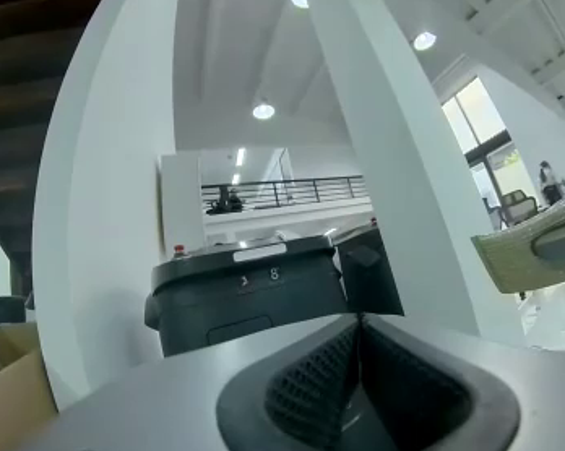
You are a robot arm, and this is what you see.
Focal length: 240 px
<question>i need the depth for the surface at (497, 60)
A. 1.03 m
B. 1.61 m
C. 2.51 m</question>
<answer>B</answer>
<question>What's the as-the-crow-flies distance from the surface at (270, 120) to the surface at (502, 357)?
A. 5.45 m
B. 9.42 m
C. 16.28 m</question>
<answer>A</answer>
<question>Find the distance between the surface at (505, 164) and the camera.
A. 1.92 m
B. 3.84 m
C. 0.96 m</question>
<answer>B</answer>
